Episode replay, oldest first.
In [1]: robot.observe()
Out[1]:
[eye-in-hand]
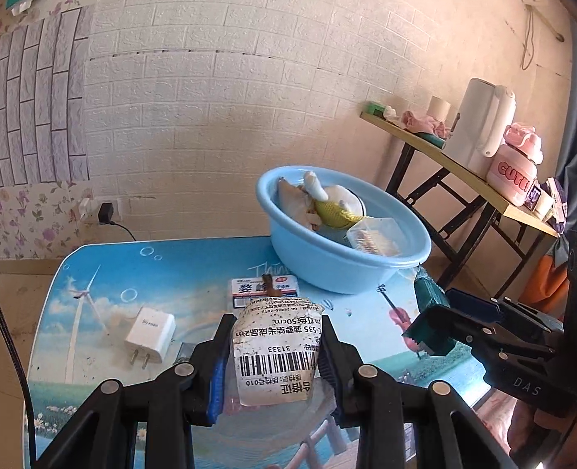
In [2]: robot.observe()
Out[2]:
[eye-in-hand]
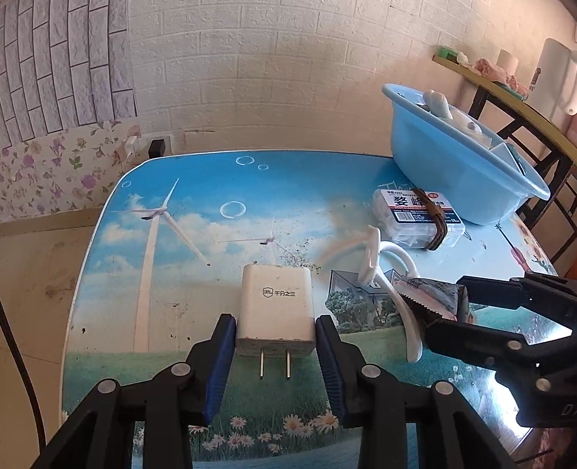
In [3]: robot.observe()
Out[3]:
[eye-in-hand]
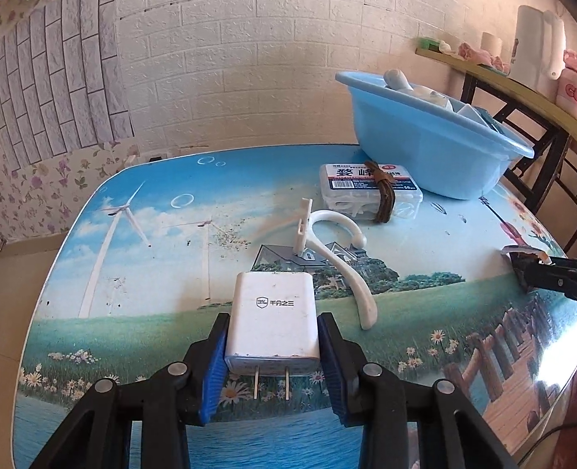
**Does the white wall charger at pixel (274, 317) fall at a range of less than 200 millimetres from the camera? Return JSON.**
{"answer": true}

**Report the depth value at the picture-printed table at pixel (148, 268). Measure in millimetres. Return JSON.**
{"answer_mm": 152}

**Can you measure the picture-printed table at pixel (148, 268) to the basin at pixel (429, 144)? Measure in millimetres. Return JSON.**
{"answer_mm": 248}

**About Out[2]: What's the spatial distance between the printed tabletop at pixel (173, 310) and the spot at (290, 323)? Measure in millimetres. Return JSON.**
{"answer_mm": 77}

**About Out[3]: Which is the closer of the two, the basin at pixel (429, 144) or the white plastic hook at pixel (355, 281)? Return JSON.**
{"answer": "white plastic hook"}

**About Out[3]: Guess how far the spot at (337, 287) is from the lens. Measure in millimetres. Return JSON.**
{"answer_mm": 148}

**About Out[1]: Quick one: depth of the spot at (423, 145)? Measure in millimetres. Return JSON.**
{"answer_mm": 544}

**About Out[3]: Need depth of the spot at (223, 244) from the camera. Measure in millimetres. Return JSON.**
{"answer_mm": 172}

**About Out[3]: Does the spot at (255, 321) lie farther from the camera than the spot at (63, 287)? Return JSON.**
{"answer": false}

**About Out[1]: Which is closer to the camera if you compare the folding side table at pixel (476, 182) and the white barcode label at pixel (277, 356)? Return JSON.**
{"answer": "white barcode label"}

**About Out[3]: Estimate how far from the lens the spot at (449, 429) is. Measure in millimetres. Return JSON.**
{"answer_mm": 43}

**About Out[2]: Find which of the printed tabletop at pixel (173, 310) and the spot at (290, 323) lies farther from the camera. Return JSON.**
{"answer": "printed tabletop at pixel (173, 310)"}

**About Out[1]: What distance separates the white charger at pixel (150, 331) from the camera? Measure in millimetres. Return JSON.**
{"answer_mm": 195}

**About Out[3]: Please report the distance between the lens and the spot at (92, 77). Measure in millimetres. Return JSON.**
{"answer_mm": 480}

